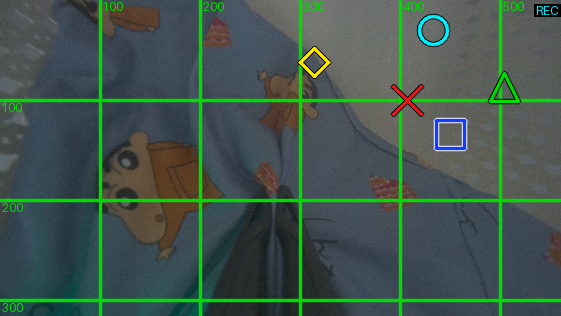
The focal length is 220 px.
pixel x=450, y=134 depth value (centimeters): 15.6
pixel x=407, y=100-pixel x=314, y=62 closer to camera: pixel x=314, y=62
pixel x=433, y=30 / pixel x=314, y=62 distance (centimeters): 10.6
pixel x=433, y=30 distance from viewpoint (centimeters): 15.8
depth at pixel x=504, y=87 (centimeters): 12.8
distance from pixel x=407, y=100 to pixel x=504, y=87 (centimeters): 6.0
